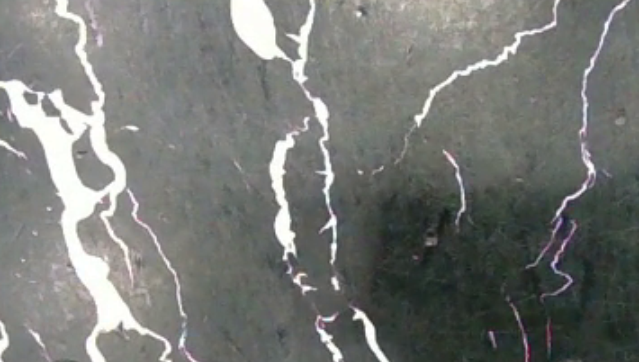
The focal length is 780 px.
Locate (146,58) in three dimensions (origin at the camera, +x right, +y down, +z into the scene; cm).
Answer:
(-3.7, -2.6, 17.6)

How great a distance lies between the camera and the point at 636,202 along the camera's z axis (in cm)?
15.1

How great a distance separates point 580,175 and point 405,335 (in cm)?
5.2

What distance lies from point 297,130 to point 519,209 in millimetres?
49

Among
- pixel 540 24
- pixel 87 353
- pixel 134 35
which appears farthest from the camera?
pixel 87 353

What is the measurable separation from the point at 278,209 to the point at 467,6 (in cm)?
5.8

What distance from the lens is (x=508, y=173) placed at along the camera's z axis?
0.517 feet

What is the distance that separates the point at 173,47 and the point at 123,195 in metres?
0.037

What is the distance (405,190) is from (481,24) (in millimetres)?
36

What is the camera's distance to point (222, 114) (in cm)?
17.3

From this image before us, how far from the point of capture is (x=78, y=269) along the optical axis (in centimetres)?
19.4

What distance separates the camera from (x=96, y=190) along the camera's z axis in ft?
0.614

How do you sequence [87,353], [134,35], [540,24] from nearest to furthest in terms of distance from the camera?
1. [540,24]
2. [134,35]
3. [87,353]

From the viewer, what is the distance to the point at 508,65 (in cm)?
15.3

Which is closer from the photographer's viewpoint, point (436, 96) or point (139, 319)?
point (436, 96)

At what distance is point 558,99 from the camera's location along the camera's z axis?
0.152 m

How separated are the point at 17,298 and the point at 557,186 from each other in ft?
0.447

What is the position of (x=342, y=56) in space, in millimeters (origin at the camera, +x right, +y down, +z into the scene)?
(5, -25, 163)

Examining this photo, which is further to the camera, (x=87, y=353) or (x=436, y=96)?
(x=87, y=353)

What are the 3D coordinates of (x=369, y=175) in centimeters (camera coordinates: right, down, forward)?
(1.1, -0.1, 16.7)

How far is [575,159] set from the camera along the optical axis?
0.153 meters

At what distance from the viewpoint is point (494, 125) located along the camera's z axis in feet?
0.514

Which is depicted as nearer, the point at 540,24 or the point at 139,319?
the point at 540,24
